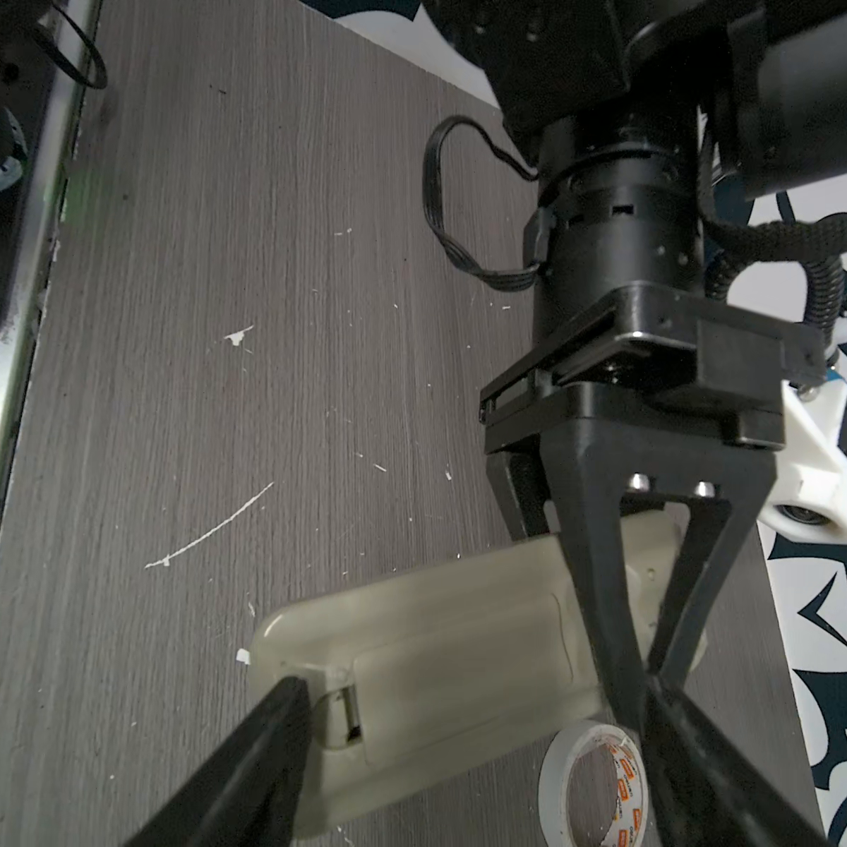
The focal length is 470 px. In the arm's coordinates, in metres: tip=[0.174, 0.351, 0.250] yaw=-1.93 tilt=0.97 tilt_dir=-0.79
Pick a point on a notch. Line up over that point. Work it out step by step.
Notch: at (345, 711)
Going straight down, the gripper lands at: (422, 689)
Offset right in the image ~ -0.016 m
Offset up in the image ~ -0.003 m
Image right, in the arm's axes = (cos(yaw), sin(yaw)) = (cos(-1.93), sin(-1.93)) = (-0.352, -0.936)
Image up, in the arm's axes = (-sin(yaw), cos(yaw)) = (0.936, -0.352)
Move = offset right * image right + offset up * image up = -0.016 * (-0.352, -0.936) + (-0.003) * (0.936, -0.352) = (0.003, 0.016) m
Goal = tip + move = (0.174, 0.351) + (0.003, 0.016) = (0.177, 0.367) m
Length of the move = sqrt(0.003**2 + 0.016**2) = 0.016 m
Lined up before the move (within 0.02 m)? 0.016 < 0.02, so yes
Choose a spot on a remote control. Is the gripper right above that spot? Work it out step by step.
Remote control: at (461, 660)
Going straight down, the gripper lands at: (422, 689)
Offset right in the image ~ 0.009 m
Offset up in the image ~ 0.007 m
Image right, in the arm's axes = (cos(yaw), sin(yaw)) = (cos(-1.93), sin(-1.93)) = (-0.352, -0.936)
Image up, in the arm's axes = (-sin(yaw), cos(yaw)) = (0.936, -0.352)
Move = offset right * image right + offset up * image up = 0.009 * (-0.352, -0.936) + 0.007 * (0.936, -0.352) = (0.003, -0.011) m
Goal = tip + move = (0.174, 0.351) + (0.003, -0.011) = (0.177, 0.340) m
Length of the move = sqrt(0.003**2 + (-0.011)**2) = 0.011 m
Lined up (within 0.02 m)? 0.011 < 0.02, so yes
